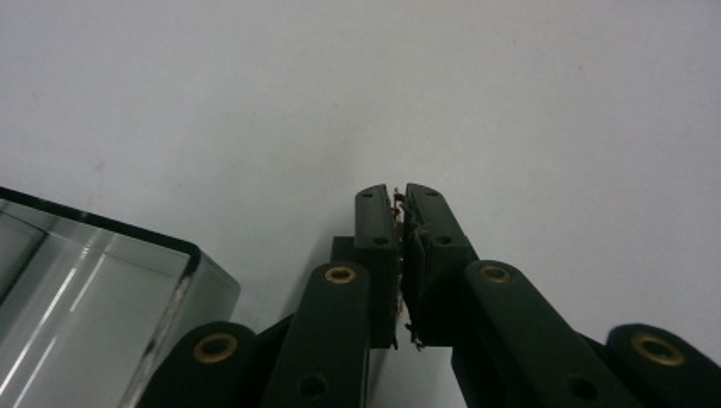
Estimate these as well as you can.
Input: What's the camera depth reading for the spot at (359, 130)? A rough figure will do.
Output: Maybe 133 mm.
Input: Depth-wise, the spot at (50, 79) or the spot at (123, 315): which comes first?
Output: The spot at (123, 315), by the look of it.
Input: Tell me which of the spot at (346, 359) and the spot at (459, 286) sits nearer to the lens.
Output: The spot at (346, 359) is nearer the lens.
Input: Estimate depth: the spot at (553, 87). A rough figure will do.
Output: Looks like 144 mm.
